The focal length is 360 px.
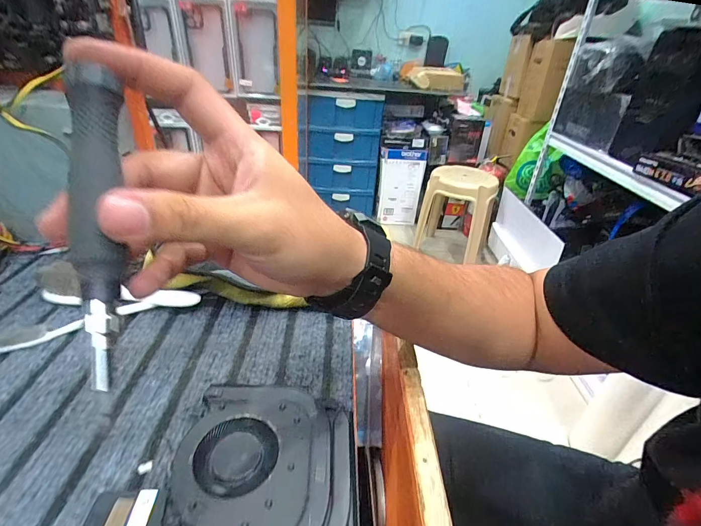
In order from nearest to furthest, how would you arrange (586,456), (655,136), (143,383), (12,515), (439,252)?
(12,515)
(143,383)
(586,456)
(655,136)
(439,252)

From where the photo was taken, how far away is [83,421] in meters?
0.239

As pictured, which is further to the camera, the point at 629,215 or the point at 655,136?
the point at 629,215

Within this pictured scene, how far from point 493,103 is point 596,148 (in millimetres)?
1061

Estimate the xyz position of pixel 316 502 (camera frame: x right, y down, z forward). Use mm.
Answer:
(-18, 130, 198)

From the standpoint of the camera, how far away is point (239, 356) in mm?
296

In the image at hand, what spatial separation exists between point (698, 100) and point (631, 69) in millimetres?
212

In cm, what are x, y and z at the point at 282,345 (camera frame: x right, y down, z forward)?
(-5.8, 7.1, 31.0)

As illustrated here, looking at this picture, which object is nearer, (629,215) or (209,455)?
(209,455)

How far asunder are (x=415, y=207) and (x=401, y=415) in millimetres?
2174

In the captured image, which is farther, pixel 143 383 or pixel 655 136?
pixel 655 136

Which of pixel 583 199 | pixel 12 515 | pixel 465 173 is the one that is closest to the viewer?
pixel 12 515

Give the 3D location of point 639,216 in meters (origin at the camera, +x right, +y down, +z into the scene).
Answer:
(0.980, -0.156, 1.233)

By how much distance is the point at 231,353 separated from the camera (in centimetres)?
29.8

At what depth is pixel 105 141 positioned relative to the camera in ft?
0.489

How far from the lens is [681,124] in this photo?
3.265 ft

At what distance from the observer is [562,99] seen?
55.22 inches

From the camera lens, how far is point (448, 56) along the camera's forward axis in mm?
2538

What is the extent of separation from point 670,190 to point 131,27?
3.789 feet

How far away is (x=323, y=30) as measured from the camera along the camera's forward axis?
2.029 m

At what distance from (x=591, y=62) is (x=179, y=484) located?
60.61 inches

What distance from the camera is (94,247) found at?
139mm

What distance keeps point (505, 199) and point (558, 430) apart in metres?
1.114
